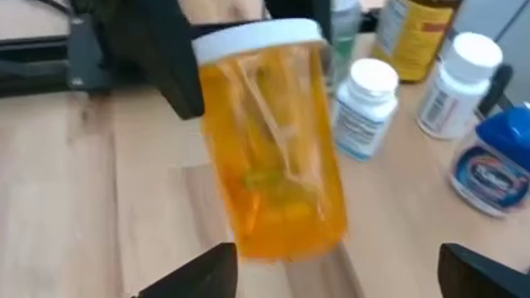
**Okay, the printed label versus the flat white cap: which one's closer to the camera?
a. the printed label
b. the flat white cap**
b

